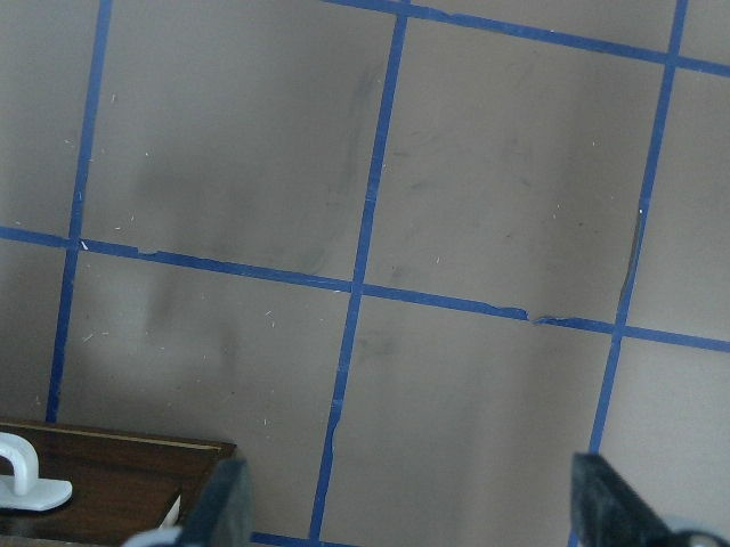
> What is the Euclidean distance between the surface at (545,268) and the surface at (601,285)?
5.3cm
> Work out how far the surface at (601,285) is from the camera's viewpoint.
46.4cm
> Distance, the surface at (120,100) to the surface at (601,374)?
47.4cm
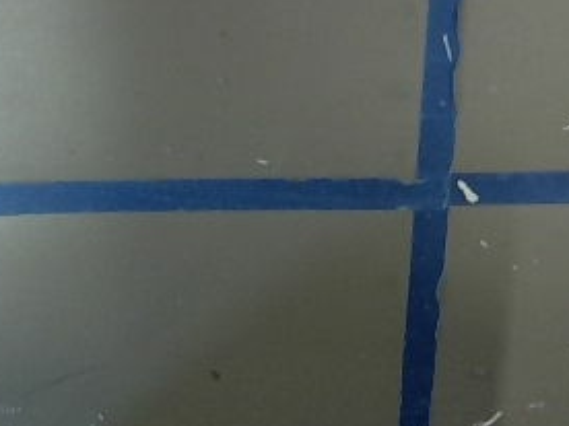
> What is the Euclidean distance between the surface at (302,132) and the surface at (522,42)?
6.1cm
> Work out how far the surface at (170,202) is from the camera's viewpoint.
26.8cm
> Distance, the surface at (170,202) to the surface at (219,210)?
1.4cm
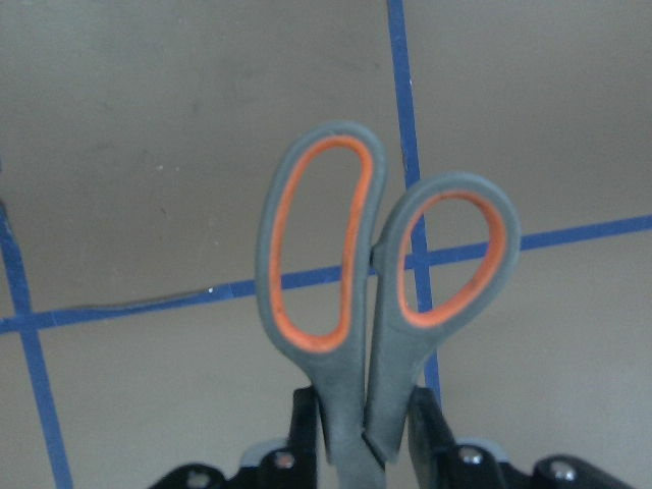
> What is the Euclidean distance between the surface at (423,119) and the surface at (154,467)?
27.0cm
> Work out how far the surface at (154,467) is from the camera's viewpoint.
29.2cm
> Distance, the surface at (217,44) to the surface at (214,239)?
11.1cm
